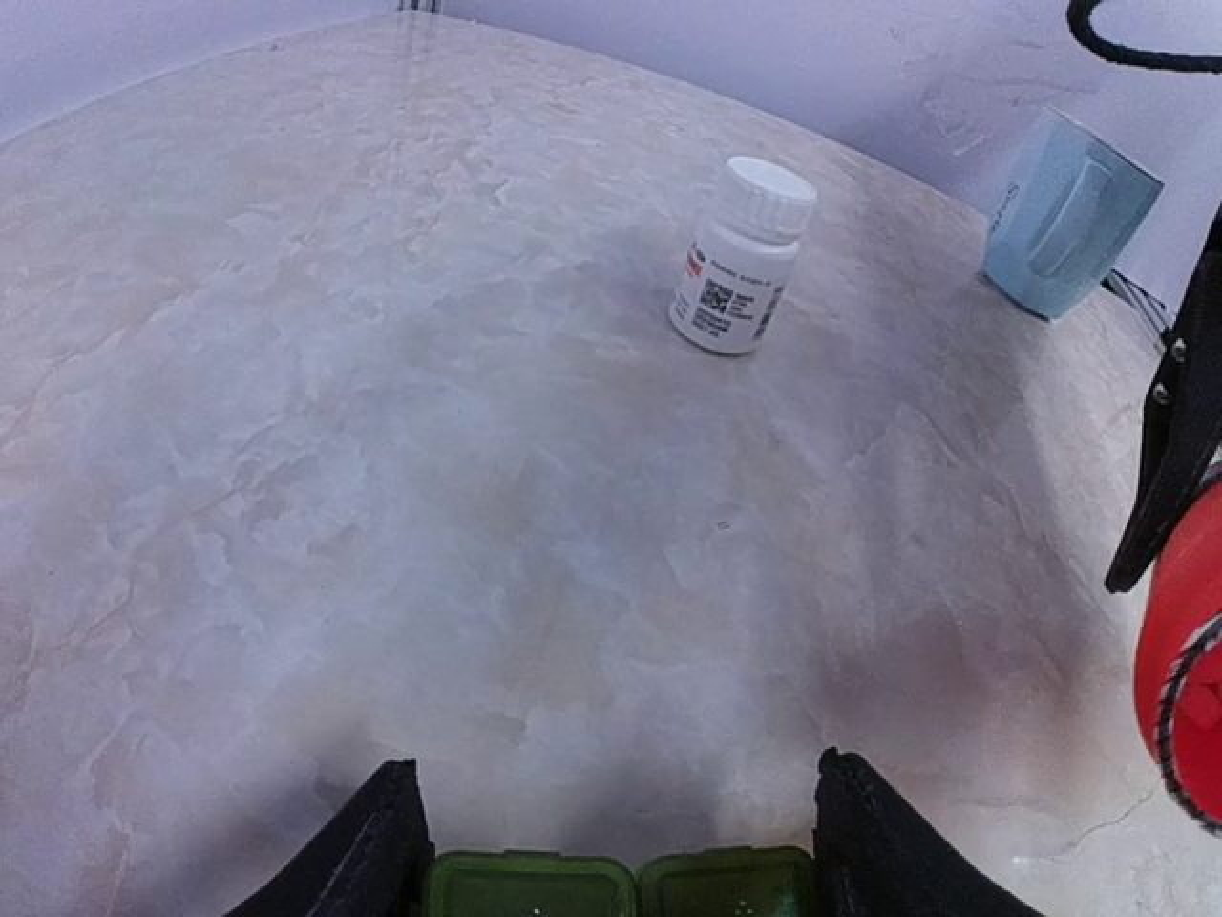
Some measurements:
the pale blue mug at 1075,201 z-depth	27 centimetres
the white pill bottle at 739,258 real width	3 centimetres
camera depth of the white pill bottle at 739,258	19 centimetres
